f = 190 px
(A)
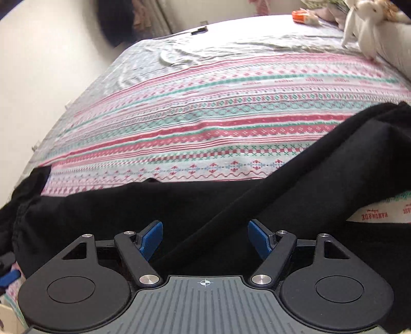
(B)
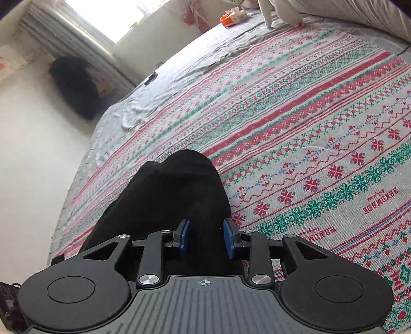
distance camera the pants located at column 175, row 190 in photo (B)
7.6 inches.

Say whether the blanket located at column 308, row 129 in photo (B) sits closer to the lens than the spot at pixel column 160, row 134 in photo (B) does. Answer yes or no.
Yes.

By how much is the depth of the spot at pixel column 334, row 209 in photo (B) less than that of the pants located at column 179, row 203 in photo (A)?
2.9 inches.

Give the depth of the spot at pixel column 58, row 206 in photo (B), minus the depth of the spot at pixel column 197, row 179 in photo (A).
42.8 inches.

